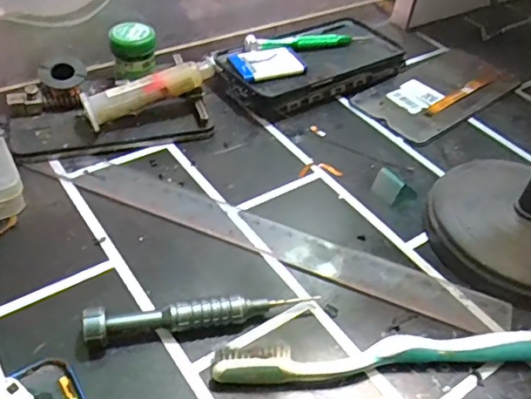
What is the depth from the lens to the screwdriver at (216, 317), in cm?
25.7
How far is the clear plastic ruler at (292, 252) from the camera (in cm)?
30.8
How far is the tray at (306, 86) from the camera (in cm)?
43.5
